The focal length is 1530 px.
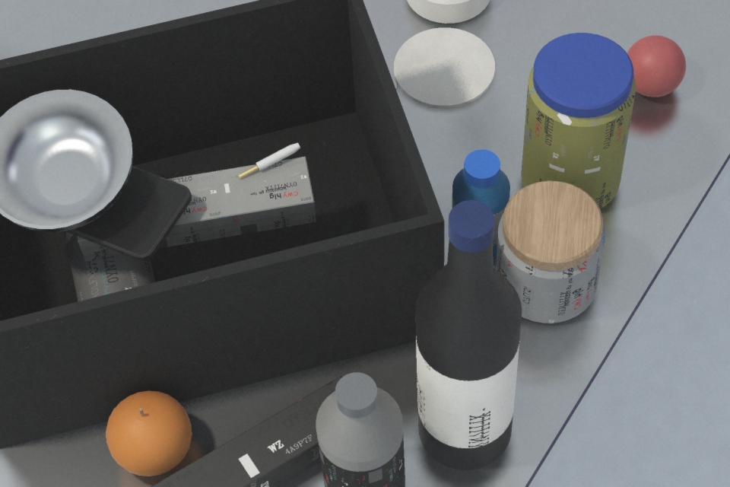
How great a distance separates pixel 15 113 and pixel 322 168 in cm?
29.1

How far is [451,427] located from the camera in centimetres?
116.7

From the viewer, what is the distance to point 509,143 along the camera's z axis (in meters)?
1.404

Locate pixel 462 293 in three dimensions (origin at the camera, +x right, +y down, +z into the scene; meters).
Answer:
(0.067, 0.034, 1.042)

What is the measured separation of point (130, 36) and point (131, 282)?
20.5cm

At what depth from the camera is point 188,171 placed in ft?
4.585

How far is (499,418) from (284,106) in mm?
385

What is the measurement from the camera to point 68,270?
4.407 ft

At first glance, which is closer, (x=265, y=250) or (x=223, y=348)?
(x=223, y=348)

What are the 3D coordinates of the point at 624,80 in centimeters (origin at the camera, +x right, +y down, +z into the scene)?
(21.1, -13.3, 124.3)

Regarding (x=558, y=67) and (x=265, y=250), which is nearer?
(x=558, y=67)

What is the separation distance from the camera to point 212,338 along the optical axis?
1202 mm

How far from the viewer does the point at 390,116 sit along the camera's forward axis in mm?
1226

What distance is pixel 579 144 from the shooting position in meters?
1.263

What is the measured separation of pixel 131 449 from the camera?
1190 millimetres

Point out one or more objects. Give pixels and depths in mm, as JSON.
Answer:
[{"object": "bottle", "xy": [467, 348], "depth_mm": 1067}, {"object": "jar", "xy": [579, 114], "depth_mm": 1237}]

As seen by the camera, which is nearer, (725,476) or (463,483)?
(463,483)

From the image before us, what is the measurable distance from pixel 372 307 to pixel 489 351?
0.587ft
